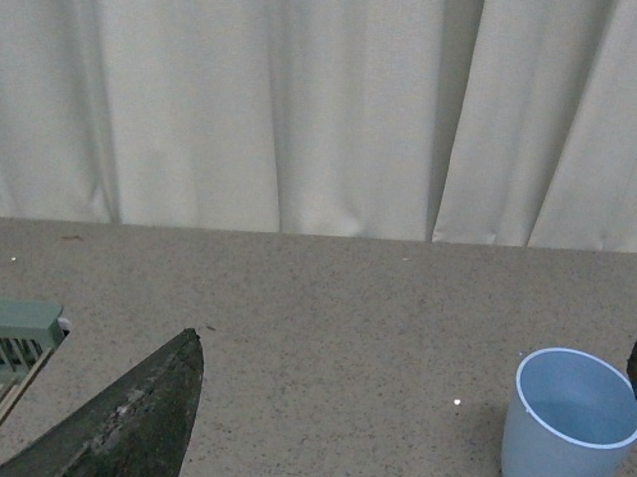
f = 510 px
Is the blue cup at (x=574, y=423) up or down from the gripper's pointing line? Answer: down
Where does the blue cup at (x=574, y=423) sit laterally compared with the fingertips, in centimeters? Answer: right: 14.6
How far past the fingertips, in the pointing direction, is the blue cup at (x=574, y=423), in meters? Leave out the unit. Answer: 0.184
